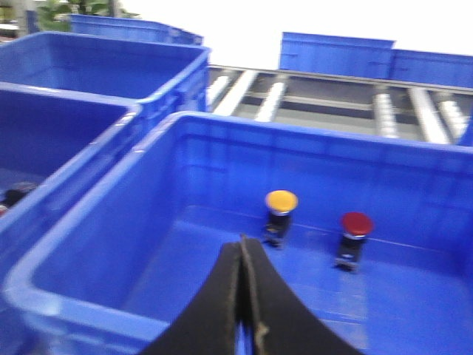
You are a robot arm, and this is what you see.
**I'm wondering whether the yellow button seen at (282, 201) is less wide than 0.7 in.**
No

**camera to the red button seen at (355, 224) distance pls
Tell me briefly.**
I'd estimate 17.9 in.

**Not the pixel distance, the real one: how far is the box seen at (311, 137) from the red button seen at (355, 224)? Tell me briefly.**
About 4.8 in, straight-line.

